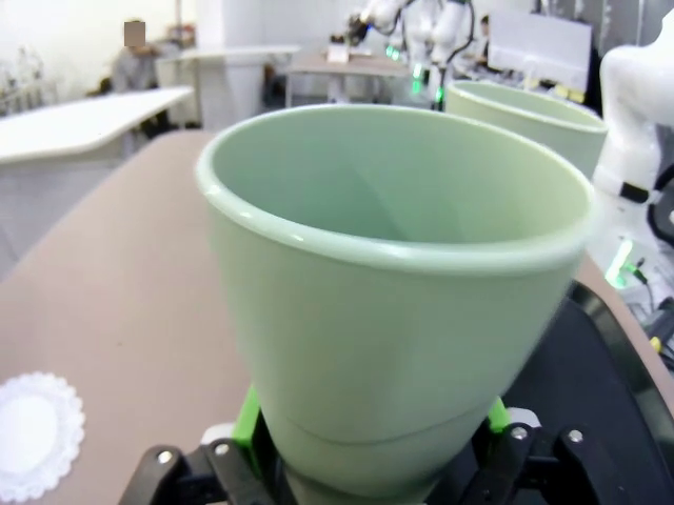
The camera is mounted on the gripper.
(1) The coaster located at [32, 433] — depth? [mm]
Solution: The coaster located at [32, 433] sits about 161 millimetres away.
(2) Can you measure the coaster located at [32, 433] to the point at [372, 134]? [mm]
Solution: Estimated: 246 millimetres.
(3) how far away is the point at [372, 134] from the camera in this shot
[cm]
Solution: It's about 10.8 centimetres away.
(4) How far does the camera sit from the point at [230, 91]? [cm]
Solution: The depth is 328.0 centimetres.
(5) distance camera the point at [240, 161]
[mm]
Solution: Maybe 88 millimetres.
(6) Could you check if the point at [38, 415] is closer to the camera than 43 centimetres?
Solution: yes
